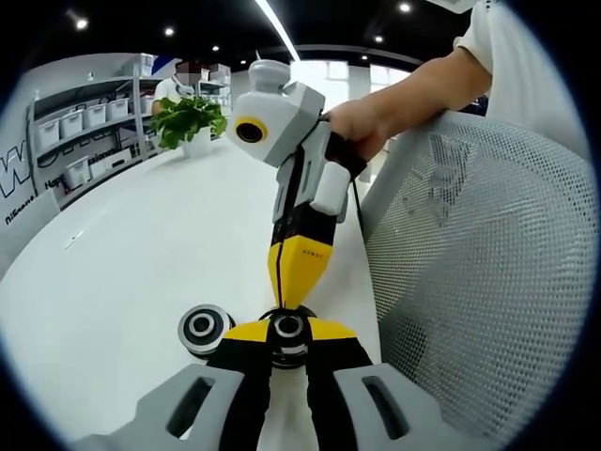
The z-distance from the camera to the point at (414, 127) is 21.6 cm.
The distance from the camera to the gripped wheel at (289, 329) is 12.8 cm.
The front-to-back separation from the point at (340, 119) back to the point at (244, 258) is 5.5 cm.
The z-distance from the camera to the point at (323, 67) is 410.7 cm.
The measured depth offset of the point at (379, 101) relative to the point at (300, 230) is 4.7 cm.
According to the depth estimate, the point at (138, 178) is 58.4 cm from the camera.
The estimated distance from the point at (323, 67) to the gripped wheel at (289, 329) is 611.4 cm.
